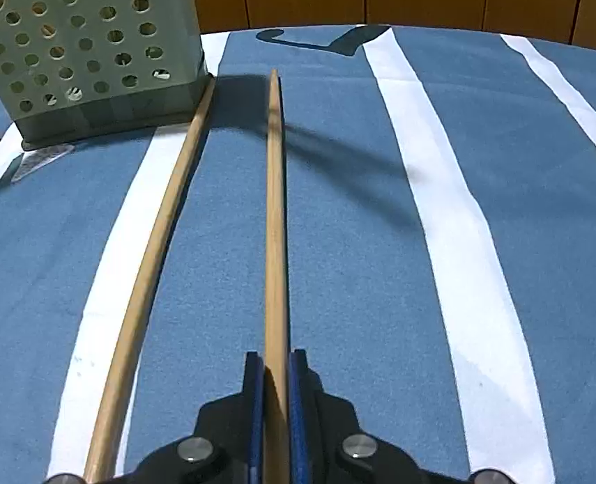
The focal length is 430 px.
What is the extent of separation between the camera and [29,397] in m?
0.126

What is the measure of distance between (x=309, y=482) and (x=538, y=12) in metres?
1.653

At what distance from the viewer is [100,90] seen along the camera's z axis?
8.46 inches

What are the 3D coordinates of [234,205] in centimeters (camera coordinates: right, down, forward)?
(-2.8, -1.6, 18.6)

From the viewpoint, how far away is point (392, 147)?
0.686 feet

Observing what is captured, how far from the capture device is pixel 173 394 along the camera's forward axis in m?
0.128

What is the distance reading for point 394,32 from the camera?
1.031 ft

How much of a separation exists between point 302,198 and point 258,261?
0.039 meters

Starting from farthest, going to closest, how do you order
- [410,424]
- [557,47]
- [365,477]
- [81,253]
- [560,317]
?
[557,47] → [81,253] → [560,317] → [410,424] → [365,477]

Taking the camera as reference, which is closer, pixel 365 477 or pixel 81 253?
pixel 365 477

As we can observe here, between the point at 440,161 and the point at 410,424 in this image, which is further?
the point at 440,161

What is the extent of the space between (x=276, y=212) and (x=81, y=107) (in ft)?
0.472

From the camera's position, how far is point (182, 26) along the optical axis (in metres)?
0.197

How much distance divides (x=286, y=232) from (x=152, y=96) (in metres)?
0.121

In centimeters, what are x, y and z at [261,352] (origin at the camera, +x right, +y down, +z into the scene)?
(-1.2, 3.6, 13.7)

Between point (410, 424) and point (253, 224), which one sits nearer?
point (410, 424)

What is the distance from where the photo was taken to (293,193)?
0.620 feet

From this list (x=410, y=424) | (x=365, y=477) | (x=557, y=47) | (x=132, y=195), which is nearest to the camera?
(x=365, y=477)

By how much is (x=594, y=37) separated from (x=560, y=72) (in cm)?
148.0

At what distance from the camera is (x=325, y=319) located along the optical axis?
5.70 inches

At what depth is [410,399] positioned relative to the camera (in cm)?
12.3

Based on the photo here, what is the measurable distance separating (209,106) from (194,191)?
0.074 metres

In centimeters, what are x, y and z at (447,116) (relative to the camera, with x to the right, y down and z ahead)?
(8.6, -7.2, 22.8)
